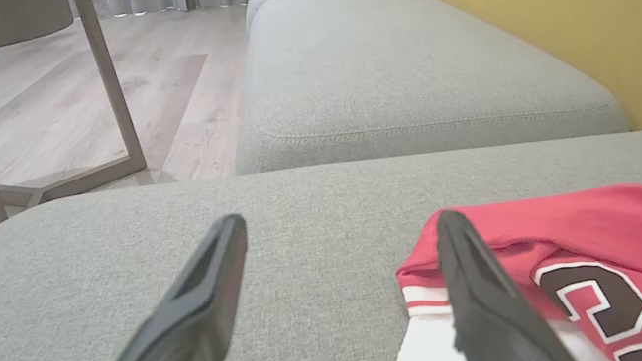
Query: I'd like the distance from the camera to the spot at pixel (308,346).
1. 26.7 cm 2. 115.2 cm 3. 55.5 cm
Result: 1
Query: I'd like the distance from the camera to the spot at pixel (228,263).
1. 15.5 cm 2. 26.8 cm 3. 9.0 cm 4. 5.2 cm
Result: 3
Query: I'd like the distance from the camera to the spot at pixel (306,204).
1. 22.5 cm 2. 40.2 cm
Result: 2
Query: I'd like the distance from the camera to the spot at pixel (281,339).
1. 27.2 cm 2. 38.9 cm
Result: 1
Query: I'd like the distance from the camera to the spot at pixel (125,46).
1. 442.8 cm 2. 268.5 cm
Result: 2
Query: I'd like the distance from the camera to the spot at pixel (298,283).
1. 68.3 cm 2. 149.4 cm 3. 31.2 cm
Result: 3
